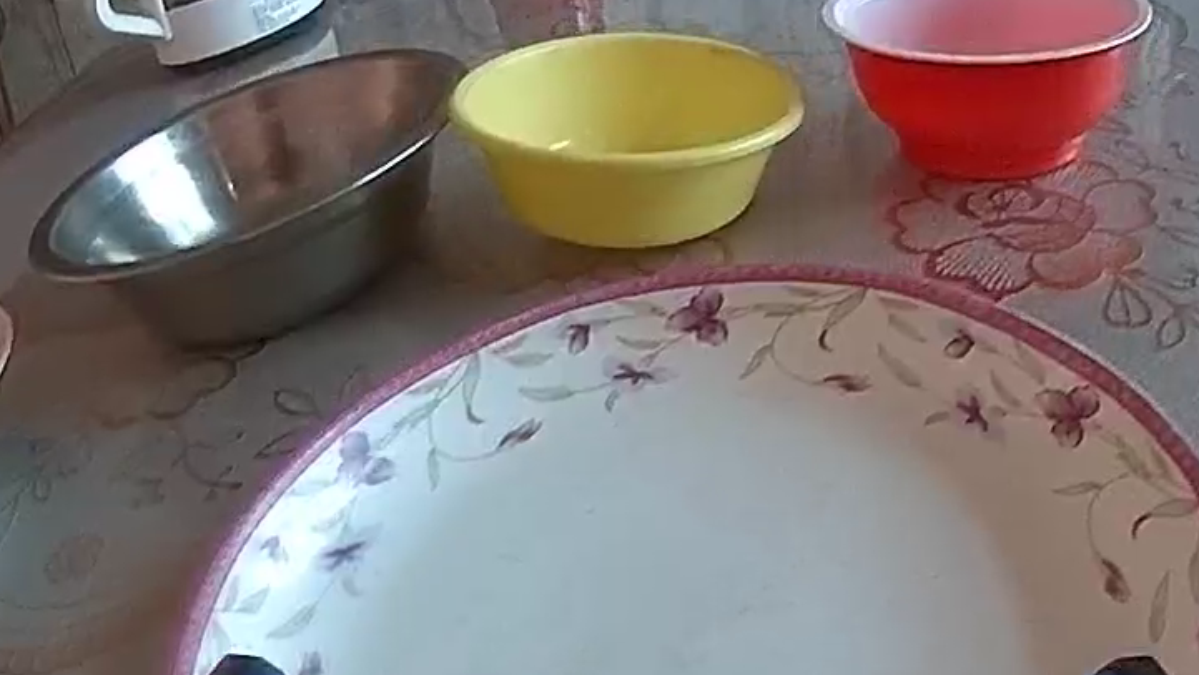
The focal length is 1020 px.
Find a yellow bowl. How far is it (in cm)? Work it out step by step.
Position in the image: (685, 163)
Endpoints: (469, 139), (784, 139)
Size in the image = 784 − 469 = 315 px
True size ≈ 9.5 cm
Distance from the camera = focal length × true size / size in the image = 1020 × 9.5 / 315 = 30.8 cm
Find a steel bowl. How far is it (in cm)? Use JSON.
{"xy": [270, 148], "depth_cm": 38.1}
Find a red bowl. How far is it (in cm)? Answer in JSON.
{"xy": [990, 65], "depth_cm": 29.7}
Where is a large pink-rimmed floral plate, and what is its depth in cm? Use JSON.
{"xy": [694, 620], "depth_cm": 20.6}
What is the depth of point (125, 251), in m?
0.346
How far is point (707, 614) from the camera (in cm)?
20.7
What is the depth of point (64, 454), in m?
0.298
